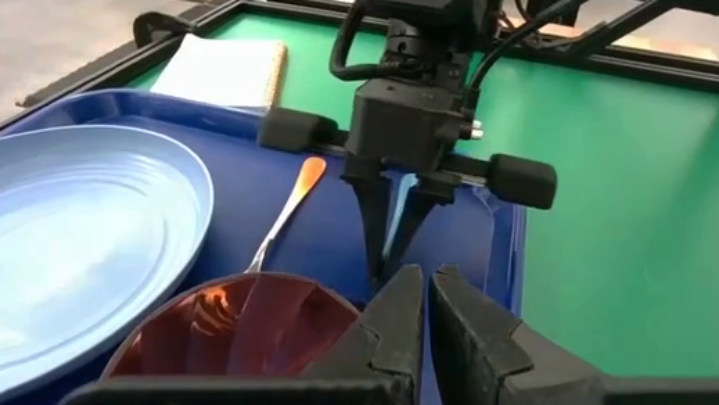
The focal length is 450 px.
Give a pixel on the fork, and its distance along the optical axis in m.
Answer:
(284, 215), 0.375 m

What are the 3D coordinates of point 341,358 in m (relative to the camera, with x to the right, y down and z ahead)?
(-0.002, 0.022, 0.063)

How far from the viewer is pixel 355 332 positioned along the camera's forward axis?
71 mm

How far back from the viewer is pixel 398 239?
0.293 meters

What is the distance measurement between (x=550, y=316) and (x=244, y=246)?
0.234m

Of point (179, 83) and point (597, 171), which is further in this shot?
point (179, 83)

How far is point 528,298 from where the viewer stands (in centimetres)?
32.2

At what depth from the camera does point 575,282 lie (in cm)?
33.6

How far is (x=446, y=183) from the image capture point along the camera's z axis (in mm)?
274

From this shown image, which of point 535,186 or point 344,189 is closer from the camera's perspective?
point 535,186

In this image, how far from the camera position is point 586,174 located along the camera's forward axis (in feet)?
1.455

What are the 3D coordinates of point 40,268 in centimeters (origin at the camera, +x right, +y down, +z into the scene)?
(-22.5, 4.7, 32.7)

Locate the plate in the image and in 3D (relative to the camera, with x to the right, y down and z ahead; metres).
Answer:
[57,251], at (-0.222, 0.036, 0.340)

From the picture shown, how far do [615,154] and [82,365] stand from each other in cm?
50.2

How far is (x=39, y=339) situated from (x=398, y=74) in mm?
272

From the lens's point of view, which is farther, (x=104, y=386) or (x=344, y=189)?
(x=344, y=189)

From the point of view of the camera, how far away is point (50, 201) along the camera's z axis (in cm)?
37.7

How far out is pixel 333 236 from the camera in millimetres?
363

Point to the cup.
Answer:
(237, 329)

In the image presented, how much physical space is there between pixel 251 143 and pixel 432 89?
0.258m
